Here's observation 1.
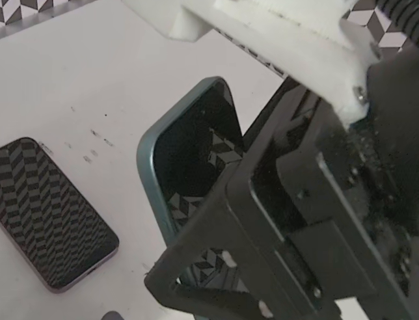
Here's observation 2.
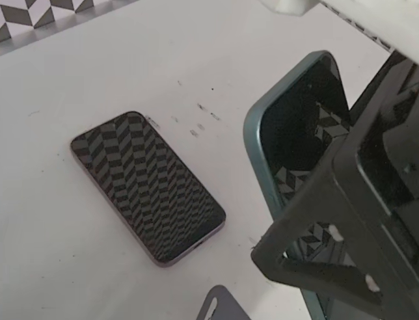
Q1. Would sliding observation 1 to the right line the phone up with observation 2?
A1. Yes

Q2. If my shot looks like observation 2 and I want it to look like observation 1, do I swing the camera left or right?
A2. Right

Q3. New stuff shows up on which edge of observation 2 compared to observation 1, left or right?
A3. Left

